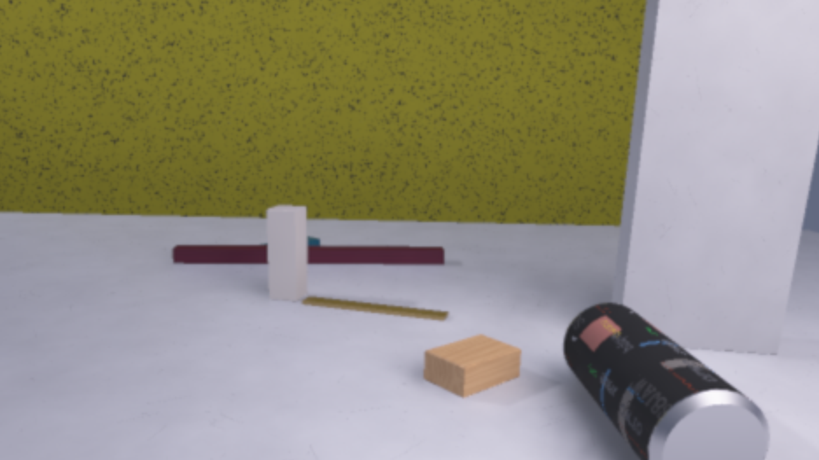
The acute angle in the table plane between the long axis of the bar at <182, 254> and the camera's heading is 84°.
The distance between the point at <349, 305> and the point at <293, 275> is 57mm.
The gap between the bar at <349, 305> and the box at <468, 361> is 85mm.
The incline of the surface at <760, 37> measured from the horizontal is 90°.
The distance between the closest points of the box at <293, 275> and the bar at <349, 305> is 7mm.
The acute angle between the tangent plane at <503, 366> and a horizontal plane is 89°.
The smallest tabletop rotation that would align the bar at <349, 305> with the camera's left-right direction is 16°.
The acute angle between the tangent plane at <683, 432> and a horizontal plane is 89°.
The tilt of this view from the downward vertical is 80°.
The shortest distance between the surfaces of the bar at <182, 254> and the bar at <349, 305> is 134mm.
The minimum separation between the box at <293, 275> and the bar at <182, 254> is 108mm.
